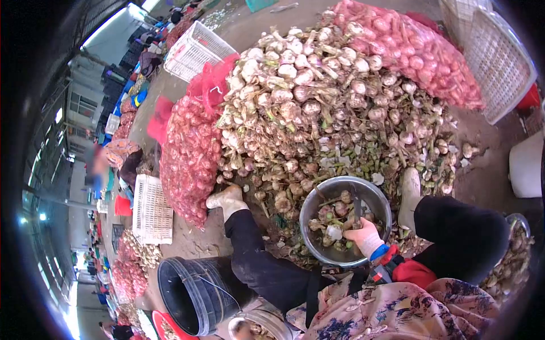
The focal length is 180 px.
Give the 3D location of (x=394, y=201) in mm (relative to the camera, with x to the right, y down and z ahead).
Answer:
(396, 98, 572)

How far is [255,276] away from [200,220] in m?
0.641

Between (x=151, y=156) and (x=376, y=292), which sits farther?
(x=151, y=156)

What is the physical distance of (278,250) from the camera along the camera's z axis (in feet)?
2.555

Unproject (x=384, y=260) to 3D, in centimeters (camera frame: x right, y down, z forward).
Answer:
(21.9, 19.5, 32.4)

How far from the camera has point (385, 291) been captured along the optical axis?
0.254 m

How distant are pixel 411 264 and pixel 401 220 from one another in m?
0.298

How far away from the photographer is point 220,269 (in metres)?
0.632

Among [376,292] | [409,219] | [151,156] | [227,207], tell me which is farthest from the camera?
[151,156]

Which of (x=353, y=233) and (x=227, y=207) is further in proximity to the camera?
(x=227, y=207)

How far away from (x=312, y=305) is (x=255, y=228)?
39.5 centimetres

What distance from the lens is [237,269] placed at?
1.673 feet

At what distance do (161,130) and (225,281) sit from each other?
113.5 centimetres

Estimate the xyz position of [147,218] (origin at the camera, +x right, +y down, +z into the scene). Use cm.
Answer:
(-103.7, 31.7, 95.0)

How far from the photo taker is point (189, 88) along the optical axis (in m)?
0.966

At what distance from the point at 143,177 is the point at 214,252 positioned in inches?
30.68

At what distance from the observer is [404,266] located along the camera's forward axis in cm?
28.6

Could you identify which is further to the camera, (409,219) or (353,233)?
(409,219)

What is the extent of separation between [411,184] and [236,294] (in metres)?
0.837

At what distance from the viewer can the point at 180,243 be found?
1102mm

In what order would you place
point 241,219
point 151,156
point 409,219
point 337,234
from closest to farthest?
point 409,219, point 337,234, point 241,219, point 151,156

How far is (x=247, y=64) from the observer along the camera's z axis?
39.9 cm

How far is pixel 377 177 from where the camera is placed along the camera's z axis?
0.616m
